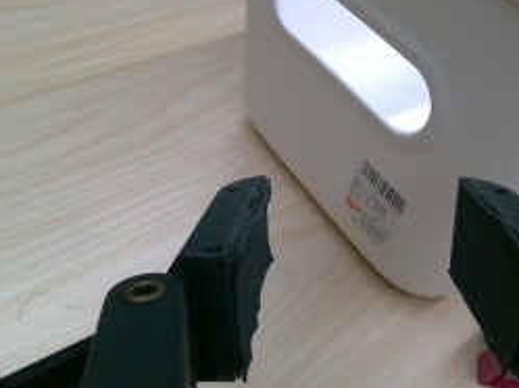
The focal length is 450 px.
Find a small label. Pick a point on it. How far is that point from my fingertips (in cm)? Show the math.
Where the fingertips would meet: pixel (366, 217), depth ≈ 11.2 cm
Small label: pixel (376, 201), depth ≈ 18.1 cm
Forward = object depth − fingertip depth = 18.1 − 11.2 = 6.9 cm
Right of the fingertips ≈ 1.1 cm
Down from the fingertips ≈ -0.2 cm
Straight-line distance = √(forward² + right² + down²) = √(6.9² + 1.1² + (-0.2)²) = 7.0 cm
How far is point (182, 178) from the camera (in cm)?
23.2
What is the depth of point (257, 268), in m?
0.091
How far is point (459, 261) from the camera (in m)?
0.102
